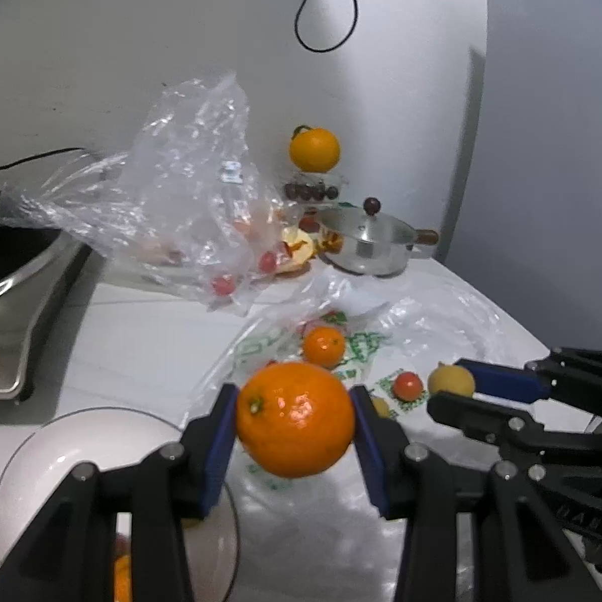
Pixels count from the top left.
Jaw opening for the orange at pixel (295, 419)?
Close to 4.1 centimetres.
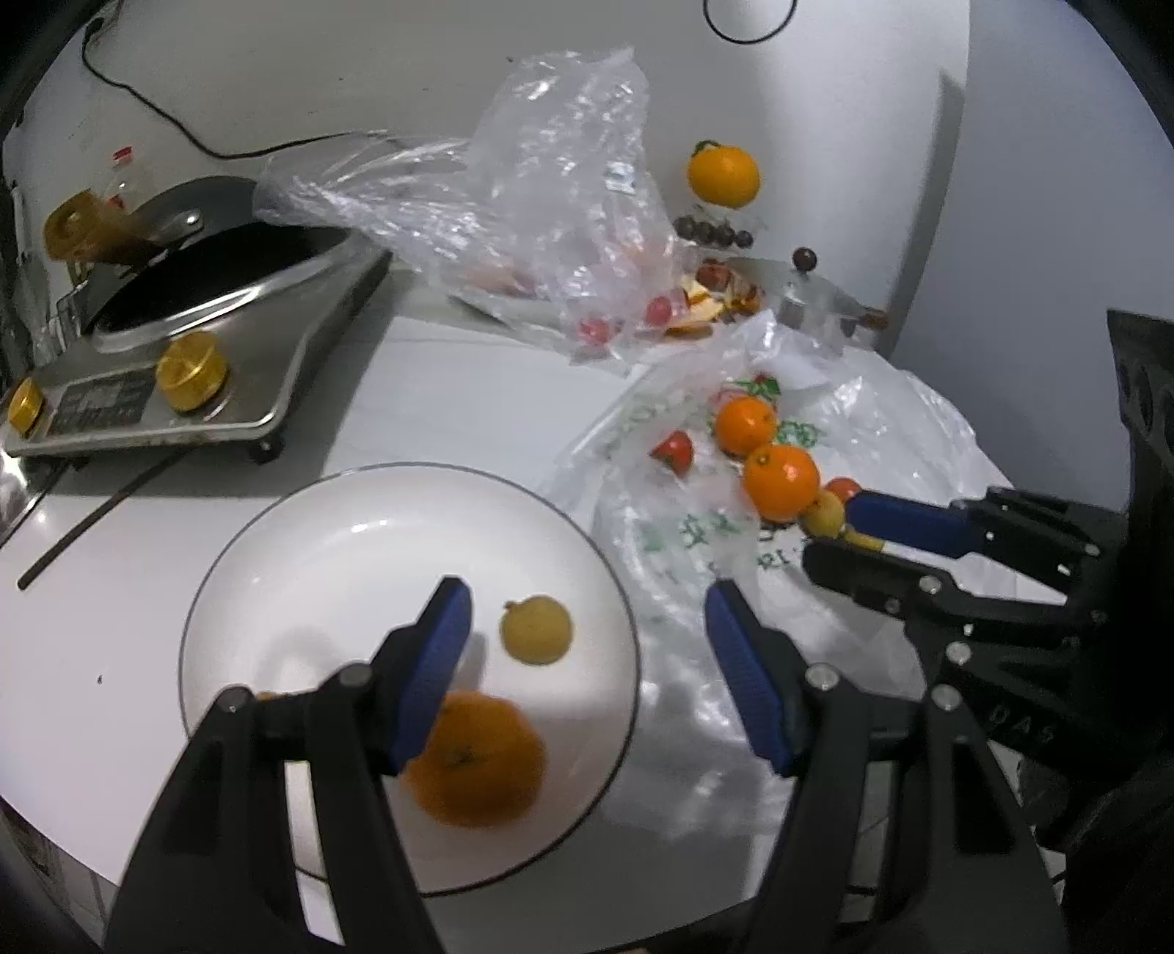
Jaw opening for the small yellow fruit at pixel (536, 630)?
Close to 2.7 centimetres.
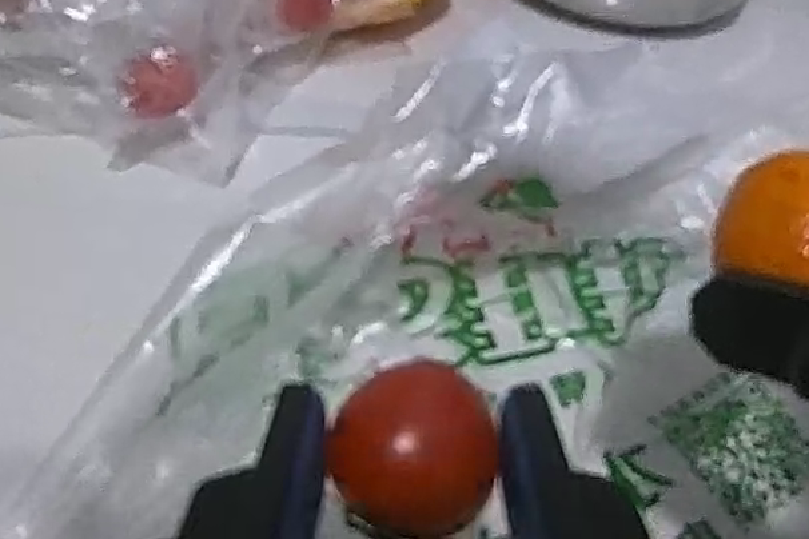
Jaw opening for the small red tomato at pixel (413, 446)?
Close to 2.7 centimetres.
